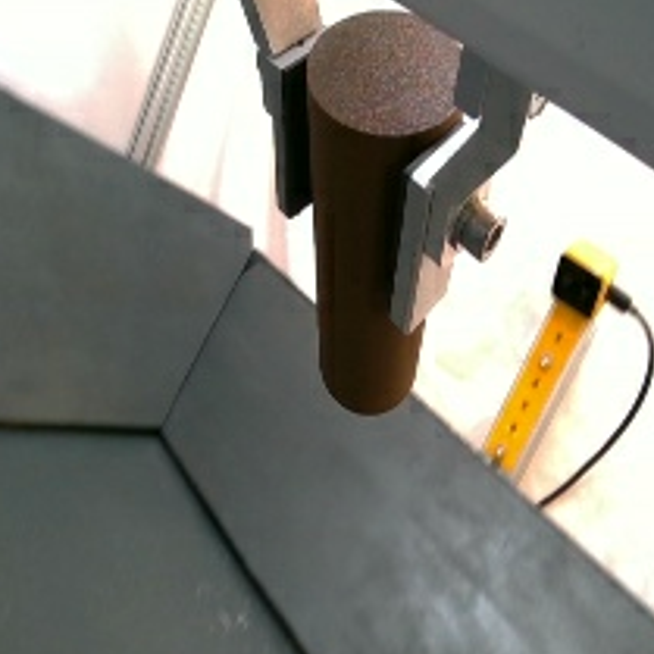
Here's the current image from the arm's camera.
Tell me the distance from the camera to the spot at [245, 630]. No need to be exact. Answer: Its depth is about 14 in.
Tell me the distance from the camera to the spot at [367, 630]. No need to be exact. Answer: Its depth is about 14 in.
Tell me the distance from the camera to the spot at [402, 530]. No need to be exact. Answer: Its depth is about 16 in.
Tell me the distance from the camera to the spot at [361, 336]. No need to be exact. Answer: Its depth is about 6 in.
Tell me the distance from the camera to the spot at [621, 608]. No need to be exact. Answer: Its depth is about 14 in.
